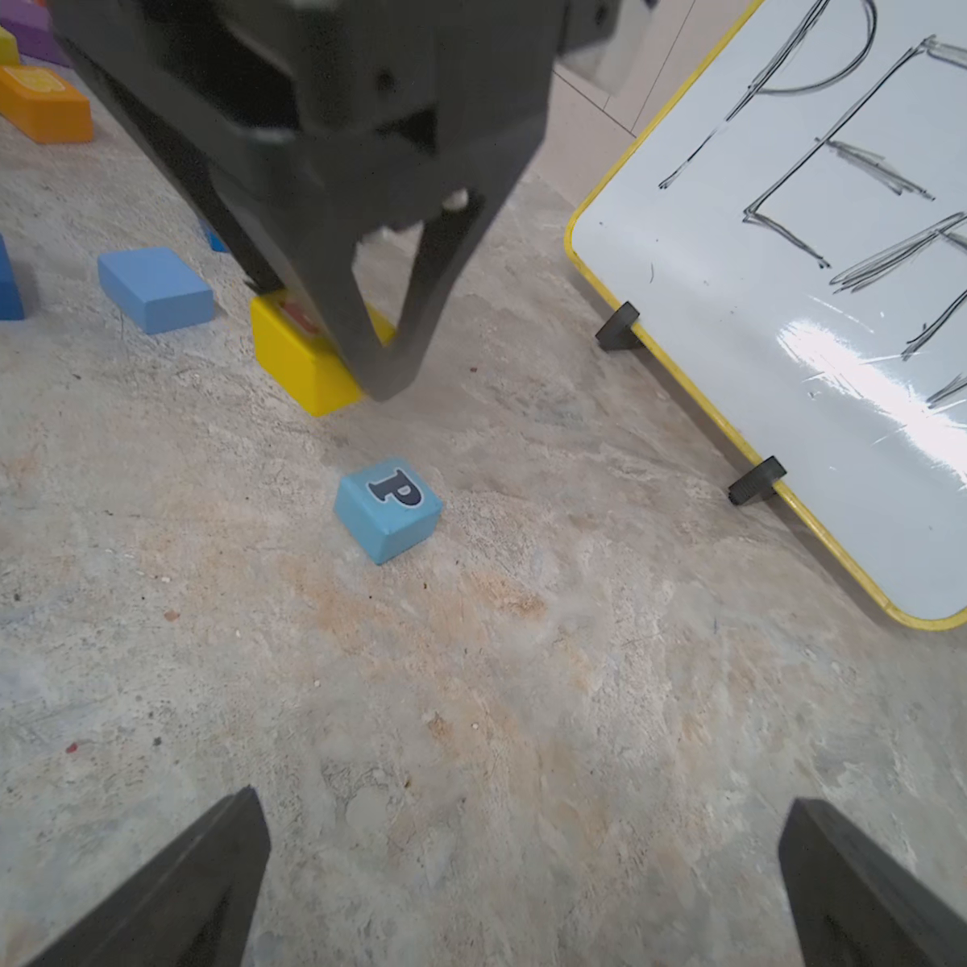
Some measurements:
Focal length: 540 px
left/right shift for the blue block at (384, 505) (centimetres; count right as positive) = -5.1
the blue block at (384, 505) along-axis offset from the fingertips (centimetres) = 11.9
